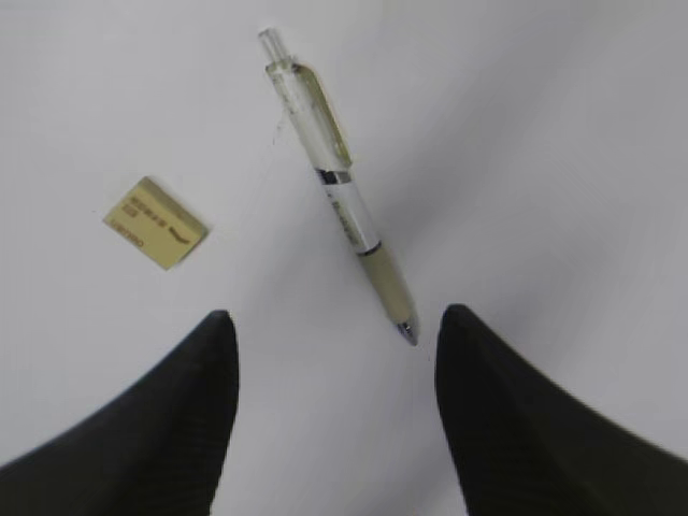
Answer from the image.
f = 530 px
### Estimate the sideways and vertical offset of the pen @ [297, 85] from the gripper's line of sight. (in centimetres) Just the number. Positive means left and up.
[+1.4, +4.4]

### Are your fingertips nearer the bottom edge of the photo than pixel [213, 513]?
no

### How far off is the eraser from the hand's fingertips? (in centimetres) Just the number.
11.6

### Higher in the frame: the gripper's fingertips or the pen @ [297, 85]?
the pen @ [297, 85]

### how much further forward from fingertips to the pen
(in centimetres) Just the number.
10.0

